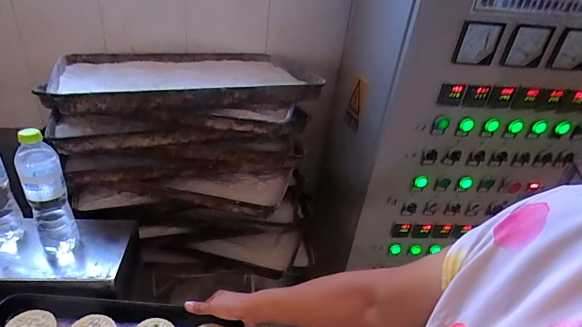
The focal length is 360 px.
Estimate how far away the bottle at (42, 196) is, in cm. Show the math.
Opposite edges: (24, 128), (71, 263)
Actual size ≈ 24.6 cm
Apparent size = √((71 - 24)² + (263 - 128)²) = 143 px
Depth = focal length · actual size / apparent size = 360 · 24.6 / 143 = 61.9 cm
